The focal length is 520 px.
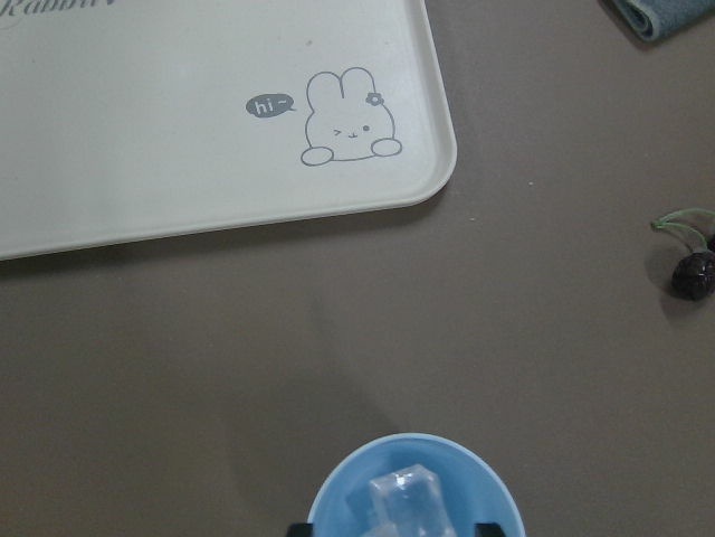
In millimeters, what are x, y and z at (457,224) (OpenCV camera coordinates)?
(57, -27, 296)

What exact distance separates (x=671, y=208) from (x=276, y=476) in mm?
266

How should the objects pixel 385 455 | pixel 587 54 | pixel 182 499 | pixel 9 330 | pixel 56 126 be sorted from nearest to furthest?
pixel 385 455
pixel 182 499
pixel 9 330
pixel 56 126
pixel 587 54

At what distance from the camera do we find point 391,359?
274 millimetres

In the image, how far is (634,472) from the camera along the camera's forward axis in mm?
261

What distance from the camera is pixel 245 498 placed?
254 millimetres

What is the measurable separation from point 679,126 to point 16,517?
422mm

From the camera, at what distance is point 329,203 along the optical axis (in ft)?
0.971

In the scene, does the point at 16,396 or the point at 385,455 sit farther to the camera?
the point at 16,396

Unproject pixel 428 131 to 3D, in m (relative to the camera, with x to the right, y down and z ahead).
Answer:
(0.042, -0.084, 0.310)

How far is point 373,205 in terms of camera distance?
284mm

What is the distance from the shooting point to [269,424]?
0.864 feet

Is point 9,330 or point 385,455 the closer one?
point 385,455

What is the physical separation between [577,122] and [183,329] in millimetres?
259

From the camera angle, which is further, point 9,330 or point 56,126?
point 56,126

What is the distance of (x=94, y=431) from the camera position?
261mm

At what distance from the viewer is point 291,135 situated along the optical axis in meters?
0.307

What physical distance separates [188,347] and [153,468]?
0.061 meters

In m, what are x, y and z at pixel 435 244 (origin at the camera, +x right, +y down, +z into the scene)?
(0.043, -0.015, 0.292)

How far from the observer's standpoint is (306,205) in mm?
295

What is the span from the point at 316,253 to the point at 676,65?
0.259 meters

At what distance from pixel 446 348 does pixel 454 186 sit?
0.310 ft

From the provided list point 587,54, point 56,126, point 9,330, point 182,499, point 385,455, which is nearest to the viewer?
point 385,455
